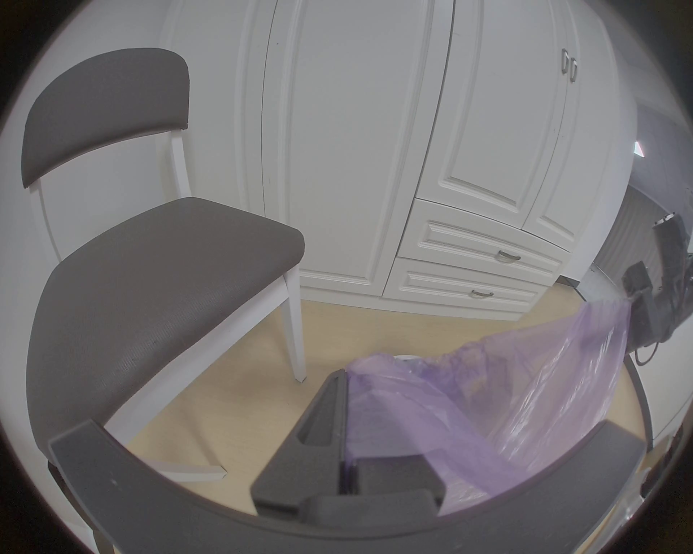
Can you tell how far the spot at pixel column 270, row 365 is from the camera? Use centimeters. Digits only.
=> 50.0
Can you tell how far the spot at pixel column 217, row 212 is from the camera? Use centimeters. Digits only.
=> 25.3
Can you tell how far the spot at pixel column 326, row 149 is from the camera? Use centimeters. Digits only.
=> 38.5
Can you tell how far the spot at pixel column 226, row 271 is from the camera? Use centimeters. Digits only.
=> 14.9
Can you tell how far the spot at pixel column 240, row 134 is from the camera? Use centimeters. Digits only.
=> 35.5
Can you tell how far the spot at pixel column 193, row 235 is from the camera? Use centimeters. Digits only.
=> 19.0
